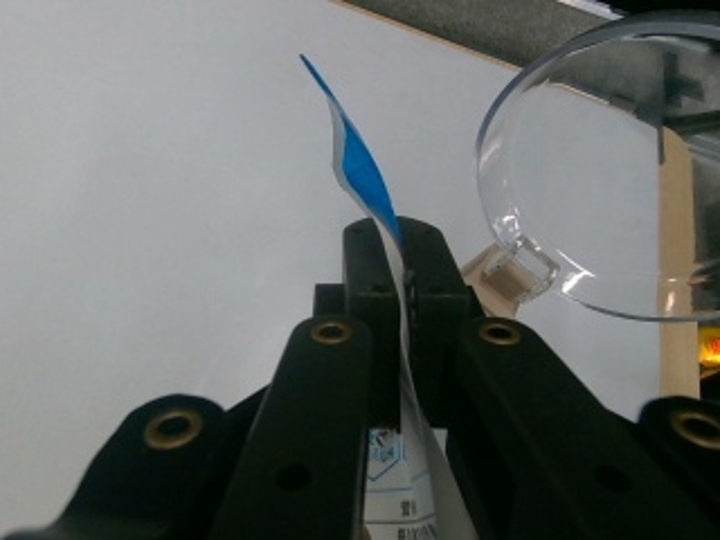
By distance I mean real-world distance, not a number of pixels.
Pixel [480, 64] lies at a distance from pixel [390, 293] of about 28.6 centimetres.
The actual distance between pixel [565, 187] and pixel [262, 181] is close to 18.9 centimetres.
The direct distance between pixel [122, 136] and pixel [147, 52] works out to 5.6 centimetres.
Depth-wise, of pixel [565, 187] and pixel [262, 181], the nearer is pixel [262, 181].
